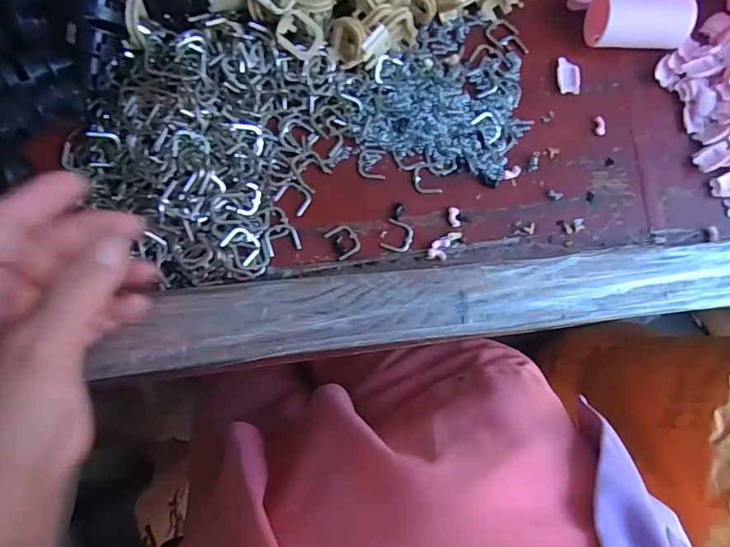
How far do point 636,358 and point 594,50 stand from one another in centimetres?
52.0

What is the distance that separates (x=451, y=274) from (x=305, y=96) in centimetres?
14.1

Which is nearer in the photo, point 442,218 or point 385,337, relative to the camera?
point 385,337

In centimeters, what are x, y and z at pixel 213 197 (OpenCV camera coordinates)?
(-8.3, -4.1, 27.5)

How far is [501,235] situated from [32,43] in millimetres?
276

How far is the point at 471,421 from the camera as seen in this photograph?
12.15 inches

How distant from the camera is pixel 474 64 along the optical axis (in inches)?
12.38

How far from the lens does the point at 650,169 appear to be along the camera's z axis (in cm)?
31.1

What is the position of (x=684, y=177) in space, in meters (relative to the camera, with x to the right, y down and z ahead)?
(0.218, -0.065, 0.311)

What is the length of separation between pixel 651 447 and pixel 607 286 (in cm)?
40.9

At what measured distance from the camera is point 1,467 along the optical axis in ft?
0.550

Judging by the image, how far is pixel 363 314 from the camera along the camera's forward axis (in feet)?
0.863

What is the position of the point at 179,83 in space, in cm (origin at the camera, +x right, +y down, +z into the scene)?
(-9.9, -10.2, 27.3)

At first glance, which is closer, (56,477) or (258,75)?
(56,477)

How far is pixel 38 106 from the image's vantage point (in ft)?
0.904

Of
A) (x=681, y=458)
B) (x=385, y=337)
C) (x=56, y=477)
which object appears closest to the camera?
(x=56, y=477)

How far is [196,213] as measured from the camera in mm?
272

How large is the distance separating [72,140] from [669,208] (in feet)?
1.218

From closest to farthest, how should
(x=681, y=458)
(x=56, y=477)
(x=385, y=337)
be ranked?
(x=56, y=477) → (x=385, y=337) → (x=681, y=458)

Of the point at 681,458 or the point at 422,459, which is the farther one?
the point at 681,458

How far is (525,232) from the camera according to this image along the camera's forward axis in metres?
0.296

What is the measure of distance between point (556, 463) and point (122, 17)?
35.2 cm

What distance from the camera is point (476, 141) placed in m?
0.299
